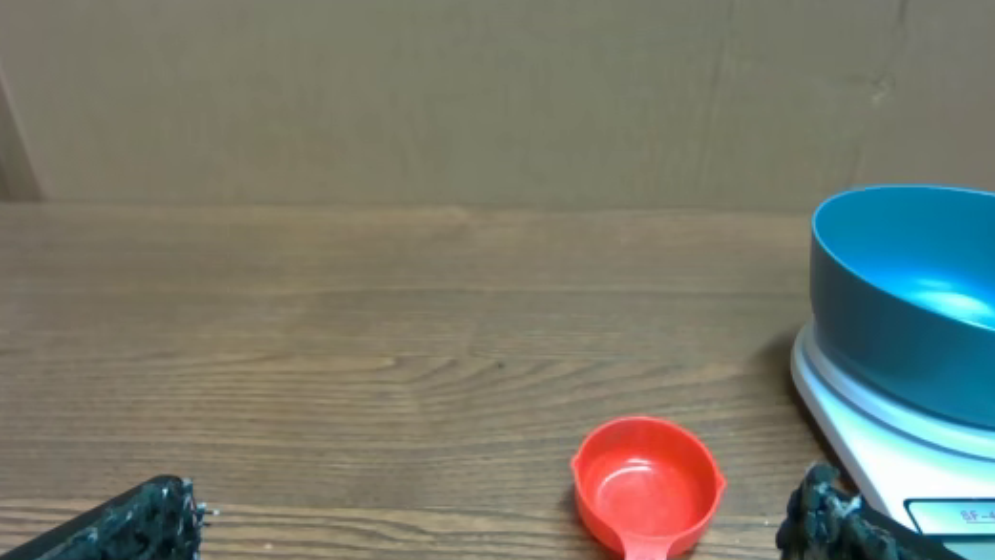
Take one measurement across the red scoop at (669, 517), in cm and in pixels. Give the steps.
True size ≈ 5.4 cm
Opposite edges: (598, 540), (719, 502)
Size in pixels = √((719 - 598)² + (540 - 502)²) = 127 px
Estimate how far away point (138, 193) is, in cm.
61.9
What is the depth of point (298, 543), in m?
0.281
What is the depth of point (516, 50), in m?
0.539
